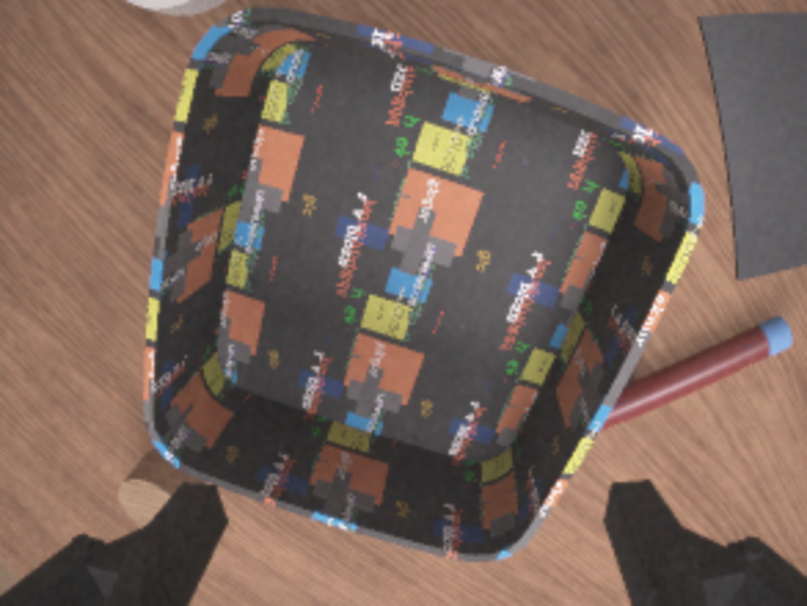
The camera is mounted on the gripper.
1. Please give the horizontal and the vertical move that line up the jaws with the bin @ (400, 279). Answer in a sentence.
I'd say 1.0 centimeters left and 1.7 centimeters up.
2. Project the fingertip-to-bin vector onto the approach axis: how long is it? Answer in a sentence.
That'd be 11.0 centimeters.
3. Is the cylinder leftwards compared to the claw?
Yes.
